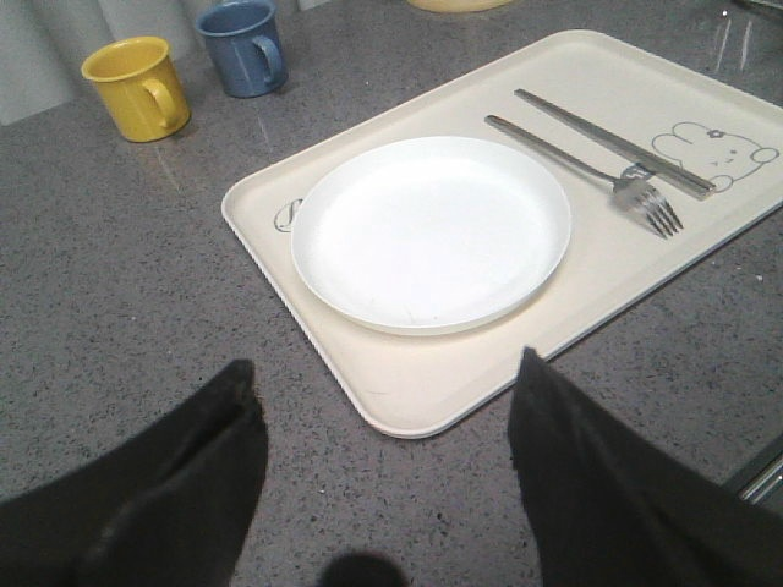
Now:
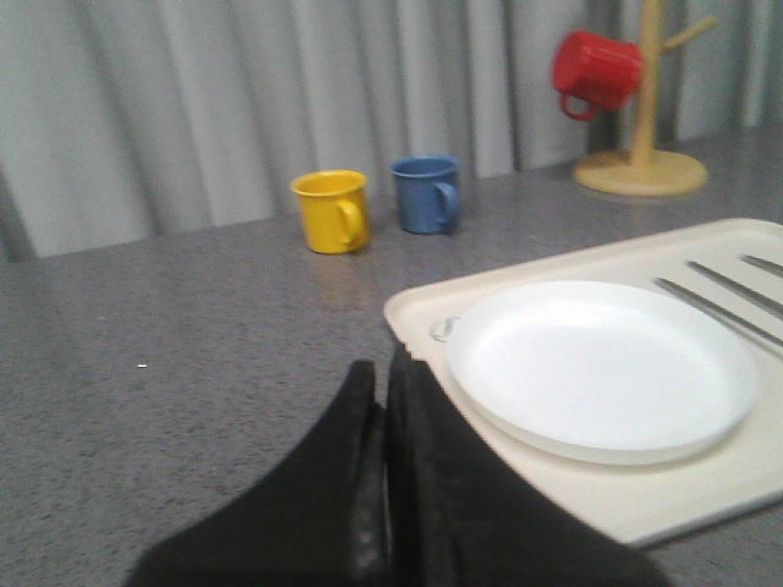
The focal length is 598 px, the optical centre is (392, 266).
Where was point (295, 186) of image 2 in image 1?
[87, 71]
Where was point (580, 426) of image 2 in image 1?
[424, 299]
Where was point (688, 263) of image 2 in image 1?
[515, 91]
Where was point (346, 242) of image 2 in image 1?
[164, 126]
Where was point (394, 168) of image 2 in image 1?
[201, 25]
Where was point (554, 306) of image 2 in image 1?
[392, 169]
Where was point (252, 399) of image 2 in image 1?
[96, 341]
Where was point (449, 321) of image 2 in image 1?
[291, 205]
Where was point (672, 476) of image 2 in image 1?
[506, 332]
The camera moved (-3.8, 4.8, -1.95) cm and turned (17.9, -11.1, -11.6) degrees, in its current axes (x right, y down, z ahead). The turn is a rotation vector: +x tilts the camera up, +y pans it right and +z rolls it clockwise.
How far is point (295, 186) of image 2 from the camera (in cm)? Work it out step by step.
In image 1: (87, 71)
Lens distortion: small
With the camera's turn undone = (87, 71) rotated by (-17.9, 11.1, 11.6) degrees = (256, 231)
Shift in y = 231 - 186 = 45 px
Pixels from centre = 231 - 266 = -35 px
Depth = (focal length * move down - pixels from centre * move ahead) / shift = (598 * 4.8 - (-35) * (-1.95)) / 45 = (2870.4 - 68.25) / 45 = 2802.15 / 45 = 62.3 cm
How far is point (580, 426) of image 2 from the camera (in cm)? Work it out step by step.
In image 1: (424, 299)
Lens distortion: small
With the camera's turn undone = (424, 299) rotated by (-17.9, 11.1, 11.6) degrees = (521, 519)
Shift in y = 519 - 426 = 93 px
Pixels from centre = 519 - 266 = 253 px
Depth = (focal length * move down - pixels from centre * move ahead) / shift = (598 * 4.8 - 253 * (-1.95)) / 93 = (2870.4 - (-493.35)) / 93 = 3363.75 / 93 = 36.2 cm
